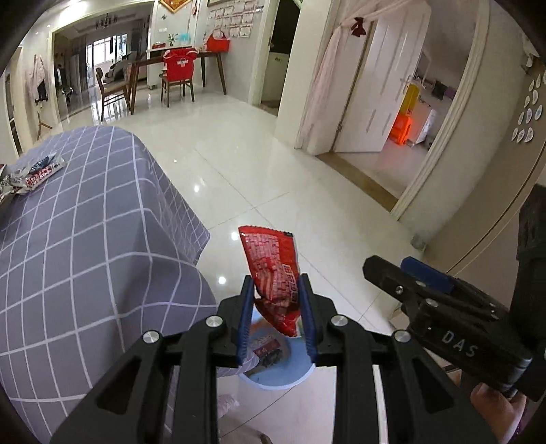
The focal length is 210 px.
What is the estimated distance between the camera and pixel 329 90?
124.2 cm

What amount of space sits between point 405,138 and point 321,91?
218.0 cm

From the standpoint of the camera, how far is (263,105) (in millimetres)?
2382

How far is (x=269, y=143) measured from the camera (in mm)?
1674

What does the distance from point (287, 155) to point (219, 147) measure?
550 millimetres

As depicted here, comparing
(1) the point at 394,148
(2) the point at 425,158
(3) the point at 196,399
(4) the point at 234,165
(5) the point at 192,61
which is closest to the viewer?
(3) the point at 196,399

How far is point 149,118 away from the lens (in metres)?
1.845

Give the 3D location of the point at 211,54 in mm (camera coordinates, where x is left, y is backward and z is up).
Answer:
(871, -2060, 2412)

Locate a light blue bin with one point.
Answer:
(273, 386)

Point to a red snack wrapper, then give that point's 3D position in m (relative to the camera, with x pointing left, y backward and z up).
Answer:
(269,260), at (0.003, -0.125, -0.019)

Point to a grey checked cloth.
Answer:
(85, 256)

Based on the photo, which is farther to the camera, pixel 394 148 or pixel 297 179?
pixel 394 148

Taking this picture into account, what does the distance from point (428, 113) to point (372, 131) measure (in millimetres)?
1531

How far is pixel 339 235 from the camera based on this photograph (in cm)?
110.0

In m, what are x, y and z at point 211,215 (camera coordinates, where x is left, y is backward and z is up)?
(0.322, -1.040, 0.067)

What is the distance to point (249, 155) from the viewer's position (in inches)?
58.92

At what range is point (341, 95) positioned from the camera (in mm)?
1330

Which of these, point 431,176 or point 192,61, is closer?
point 431,176

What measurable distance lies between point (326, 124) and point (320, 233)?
96.9 cm

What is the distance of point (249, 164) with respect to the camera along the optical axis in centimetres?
140.8
